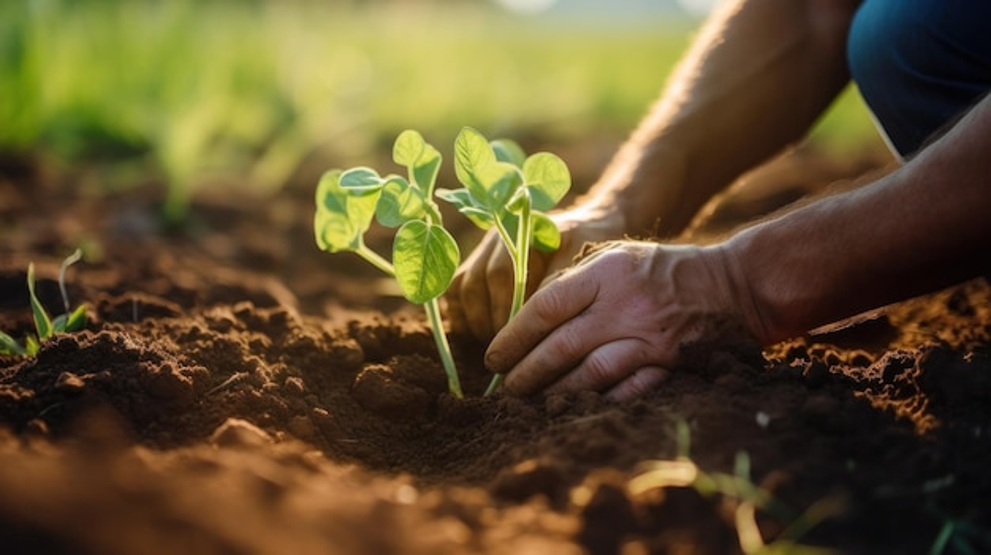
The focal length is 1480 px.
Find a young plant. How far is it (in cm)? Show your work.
Pixel: (510, 201)
Edge pixels: (497, 141), (497, 388)
Apparent size = 388 − 141 = 247 px
Physical size ≈ 15.3 cm
Distance = focal length × physical size ÷ apparent size = 1480 × 15.3 ÷ 247 = 91.7 cm
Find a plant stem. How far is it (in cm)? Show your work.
Pixel: (518, 272)
Edge pixels: (497, 389), (527, 195)
Apparent size = √((527 − 497)² + (389 − 195)²) = 196 px
Physical size ≈ 12.3 cm
Distance = focal length × physical size ÷ apparent size = 1480 × 12.3 ÷ 196 = 92.9 cm
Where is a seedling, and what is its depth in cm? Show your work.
Pixel: (412, 233)
Edge pixels: (364, 169), (459, 394)
Apparent size = √((459 − 364)² + (394 − 169)²) = 244 px
Physical size ≈ 15.2 cm
Distance = focal length × physical size ÷ apparent size = 1480 × 15.2 ÷ 244 = 92.2 cm
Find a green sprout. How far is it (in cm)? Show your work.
Pixel: (421, 223)
Edge pixels: (317, 233), (567, 188)
Apparent size = √((567 − 317)² + (233 − 188)²) = 254 px
Physical size ≈ 15.8 cm
Distance = focal length × physical size ÷ apparent size = 1480 × 15.8 ÷ 254 = 92.1 cm
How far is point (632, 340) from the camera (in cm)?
89.9
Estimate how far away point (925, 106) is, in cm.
114.0
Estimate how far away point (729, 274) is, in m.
0.914
